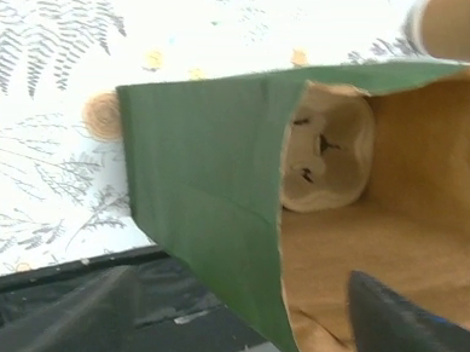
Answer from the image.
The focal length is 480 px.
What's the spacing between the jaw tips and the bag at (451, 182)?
10.2 inches
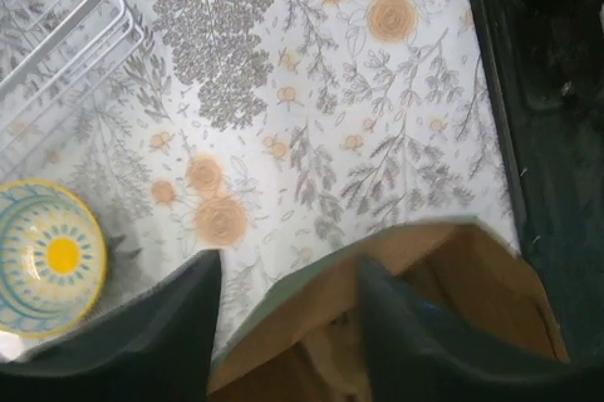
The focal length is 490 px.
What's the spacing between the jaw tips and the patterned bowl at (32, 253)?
14.0 inches
